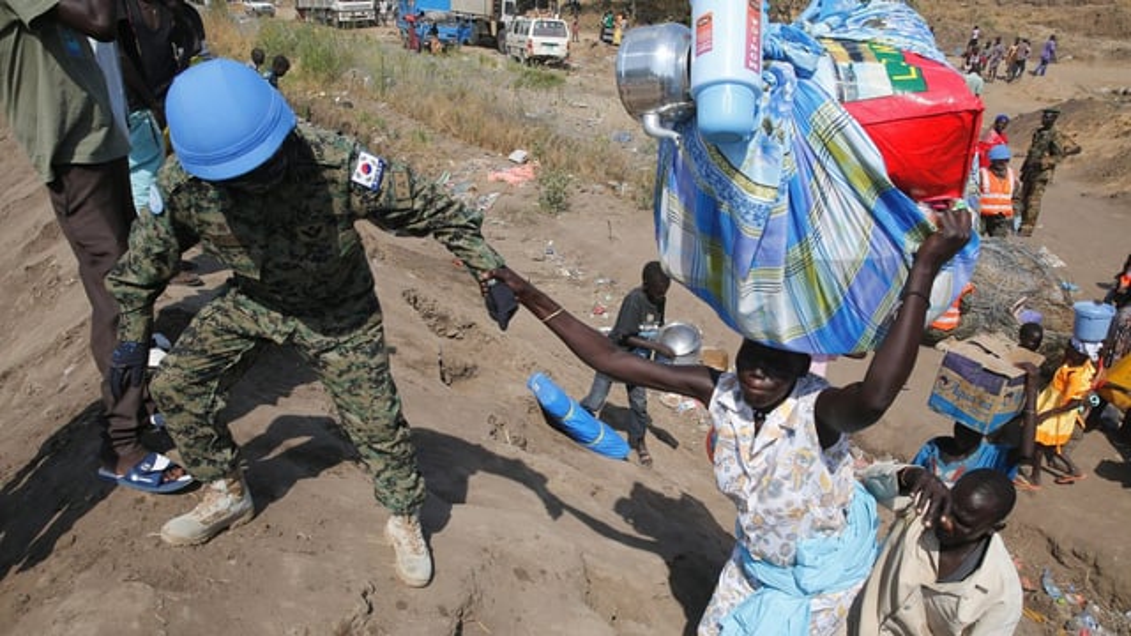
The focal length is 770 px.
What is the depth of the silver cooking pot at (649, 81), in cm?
192.0
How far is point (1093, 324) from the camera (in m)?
4.832
